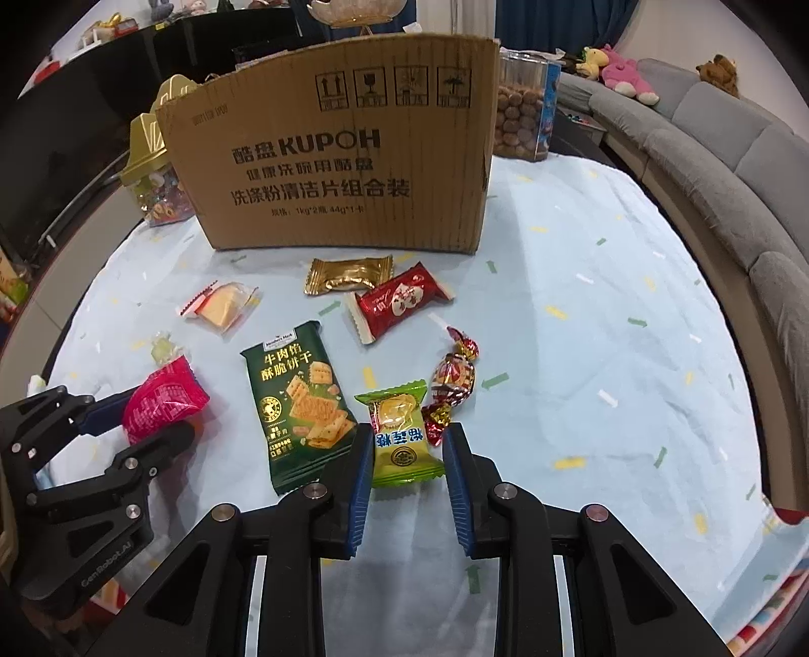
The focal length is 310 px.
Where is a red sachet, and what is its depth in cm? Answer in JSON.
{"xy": [380, 309], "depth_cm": 17.3}
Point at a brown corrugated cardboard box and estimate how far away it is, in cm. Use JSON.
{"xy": [352, 142], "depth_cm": 15.1}
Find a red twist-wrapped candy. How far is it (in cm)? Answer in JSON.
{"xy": [453, 379], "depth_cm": 14.6}
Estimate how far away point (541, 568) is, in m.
0.05
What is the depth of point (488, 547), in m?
0.06
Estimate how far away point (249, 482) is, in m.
0.14
